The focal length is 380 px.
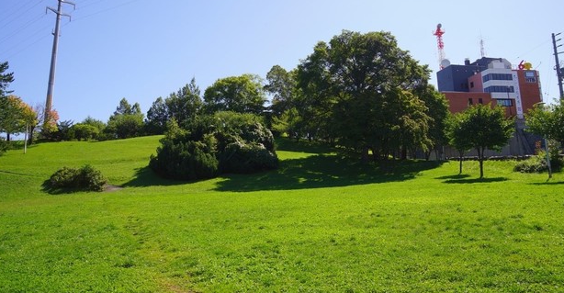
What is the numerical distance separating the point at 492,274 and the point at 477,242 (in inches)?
76.9

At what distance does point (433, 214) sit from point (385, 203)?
3.26m

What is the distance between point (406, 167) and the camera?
1659 inches

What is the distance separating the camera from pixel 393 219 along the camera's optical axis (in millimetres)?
11947

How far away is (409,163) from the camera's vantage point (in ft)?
148

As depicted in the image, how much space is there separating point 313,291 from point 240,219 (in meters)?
7.16

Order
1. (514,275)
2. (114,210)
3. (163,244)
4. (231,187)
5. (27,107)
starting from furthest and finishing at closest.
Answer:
1. (27,107)
2. (231,187)
3. (114,210)
4. (163,244)
5. (514,275)

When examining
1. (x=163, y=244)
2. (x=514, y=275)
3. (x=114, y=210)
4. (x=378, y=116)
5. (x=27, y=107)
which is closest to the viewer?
(x=514, y=275)

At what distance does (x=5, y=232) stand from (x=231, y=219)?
798 cm

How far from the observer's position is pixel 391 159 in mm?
50841

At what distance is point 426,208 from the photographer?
13633mm

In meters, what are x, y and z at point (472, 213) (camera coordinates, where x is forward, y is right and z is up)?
(12.01, 6.07, -2.13)

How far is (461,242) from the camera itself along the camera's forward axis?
9.16 metres

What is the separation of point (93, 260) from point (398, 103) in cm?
3541

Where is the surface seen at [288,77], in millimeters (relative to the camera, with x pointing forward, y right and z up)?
(77862, 1436, 14208)

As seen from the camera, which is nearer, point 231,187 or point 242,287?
point 242,287

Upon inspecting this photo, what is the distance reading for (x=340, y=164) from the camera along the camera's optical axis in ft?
146

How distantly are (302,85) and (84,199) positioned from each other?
2822 centimetres

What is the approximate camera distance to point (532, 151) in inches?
2592

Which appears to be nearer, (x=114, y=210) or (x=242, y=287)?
(x=242, y=287)

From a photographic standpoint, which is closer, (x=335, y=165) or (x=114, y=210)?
(x=114, y=210)

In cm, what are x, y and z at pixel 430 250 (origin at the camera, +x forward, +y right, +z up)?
(867, 340, -238)

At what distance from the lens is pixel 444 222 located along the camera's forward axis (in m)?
11.0
